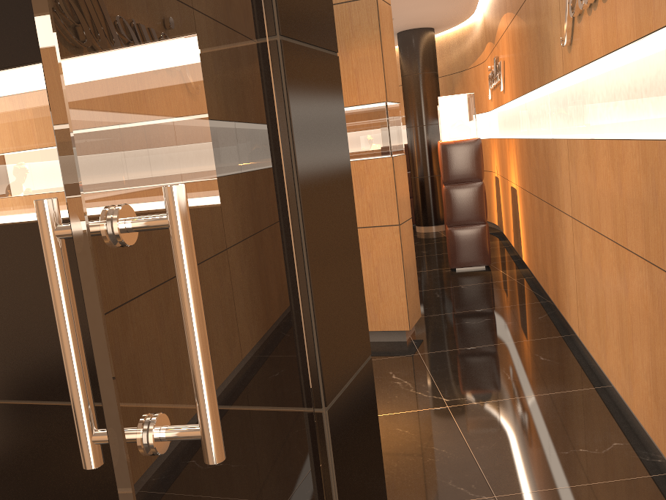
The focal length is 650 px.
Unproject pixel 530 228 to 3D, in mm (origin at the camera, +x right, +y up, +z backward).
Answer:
(1947, 217, -6365)

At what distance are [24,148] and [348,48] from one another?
341 cm

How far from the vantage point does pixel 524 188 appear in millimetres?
6538

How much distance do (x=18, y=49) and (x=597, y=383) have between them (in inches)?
137

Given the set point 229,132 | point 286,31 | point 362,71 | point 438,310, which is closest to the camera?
point 229,132

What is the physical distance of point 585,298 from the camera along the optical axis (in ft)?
13.3

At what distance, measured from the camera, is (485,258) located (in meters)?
7.42

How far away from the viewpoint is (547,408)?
3.60m

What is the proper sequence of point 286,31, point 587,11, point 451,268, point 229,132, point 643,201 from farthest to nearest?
point 451,268 > point 587,11 > point 643,201 > point 286,31 > point 229,132

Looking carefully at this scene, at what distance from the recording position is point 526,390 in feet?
12.7

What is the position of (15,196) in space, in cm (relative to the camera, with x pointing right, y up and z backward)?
(-86, 14, -178)

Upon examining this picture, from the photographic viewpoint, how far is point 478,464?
10.1ft

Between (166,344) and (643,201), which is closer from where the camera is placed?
(166,344)

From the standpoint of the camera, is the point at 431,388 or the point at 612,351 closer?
the point at 612,351

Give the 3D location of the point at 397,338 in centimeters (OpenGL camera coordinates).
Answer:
(51, -70, -513)

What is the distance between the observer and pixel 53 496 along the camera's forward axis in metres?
1.93

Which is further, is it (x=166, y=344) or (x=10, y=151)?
(x=10, y=151)

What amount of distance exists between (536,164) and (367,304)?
1971mm

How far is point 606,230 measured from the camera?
339 centimetres

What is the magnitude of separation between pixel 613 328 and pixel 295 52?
8.63 feet

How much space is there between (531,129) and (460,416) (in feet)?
10.1

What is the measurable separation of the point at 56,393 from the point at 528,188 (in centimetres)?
526

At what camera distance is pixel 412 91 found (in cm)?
1056
